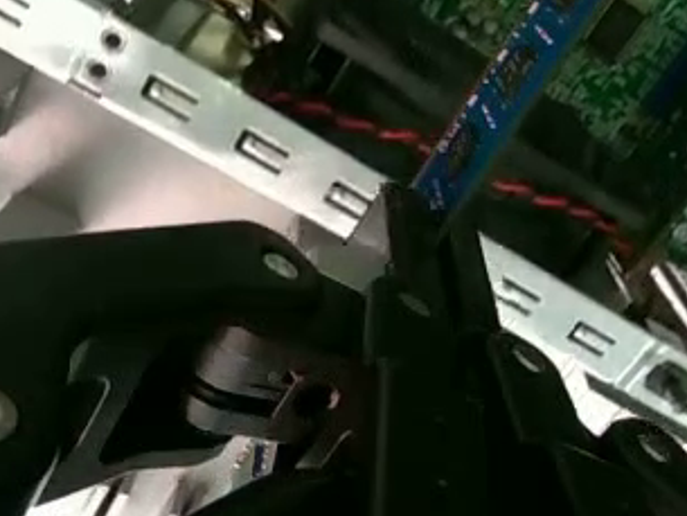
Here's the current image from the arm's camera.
Let me know the depth of point (x=582, y=217). Use centimeters. A rough figure will do. Write numbers in words.
=> twenty-one centimetres
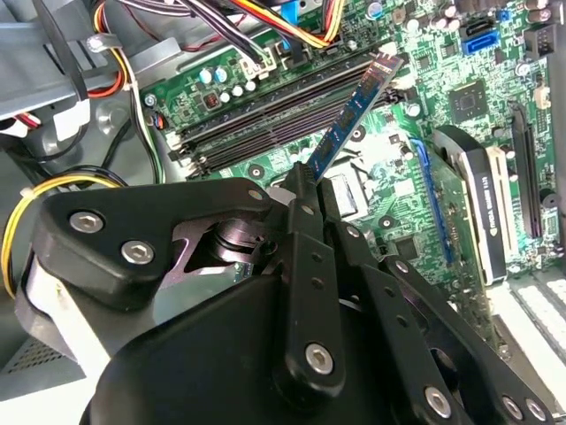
Let me know the depth of point (x=78, y=297). Use centimeters. A rough figure will do. Write numbers in words.
=> seven centimetres
